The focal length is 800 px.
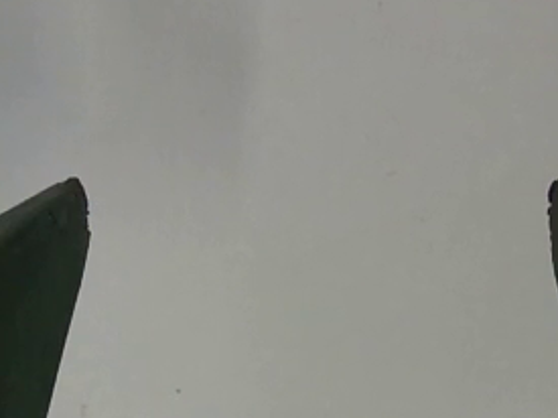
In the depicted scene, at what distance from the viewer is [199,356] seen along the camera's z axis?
0.303 metres

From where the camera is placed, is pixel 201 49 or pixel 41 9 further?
pixel 201 49

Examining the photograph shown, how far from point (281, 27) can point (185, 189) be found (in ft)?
0.222

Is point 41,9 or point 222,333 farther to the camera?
point 222,333

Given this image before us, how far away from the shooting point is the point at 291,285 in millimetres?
310

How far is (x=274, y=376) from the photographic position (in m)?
0.317

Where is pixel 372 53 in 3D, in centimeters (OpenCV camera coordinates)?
(3.6, -6.0, 30.0)

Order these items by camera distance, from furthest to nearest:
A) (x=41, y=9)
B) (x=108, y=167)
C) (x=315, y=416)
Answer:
(x=315, y=416) → (x=108, y=167) → (x=41, y=9)

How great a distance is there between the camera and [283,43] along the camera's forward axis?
285 millimetres

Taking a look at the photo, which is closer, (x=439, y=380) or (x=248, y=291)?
(x=248, y=291)

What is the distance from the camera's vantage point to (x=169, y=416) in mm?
304

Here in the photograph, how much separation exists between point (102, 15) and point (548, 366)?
0.842 ft

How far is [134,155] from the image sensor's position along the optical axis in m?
0.275

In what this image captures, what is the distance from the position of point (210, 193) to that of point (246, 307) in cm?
4.7

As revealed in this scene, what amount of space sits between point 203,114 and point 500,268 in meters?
0.154

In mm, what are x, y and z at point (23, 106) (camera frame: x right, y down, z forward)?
(-82, -33, 257)

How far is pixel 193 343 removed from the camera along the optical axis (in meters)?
0.300

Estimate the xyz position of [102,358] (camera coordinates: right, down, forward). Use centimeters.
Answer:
(-6.1, 5.1, 28.8)

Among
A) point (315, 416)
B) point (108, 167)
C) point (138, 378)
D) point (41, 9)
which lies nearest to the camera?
point (41, 9)

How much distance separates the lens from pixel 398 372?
1.116 ft

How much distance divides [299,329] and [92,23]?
140 mm

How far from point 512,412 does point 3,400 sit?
29.9 centimetres

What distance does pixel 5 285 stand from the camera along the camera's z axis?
11.8 centimetres
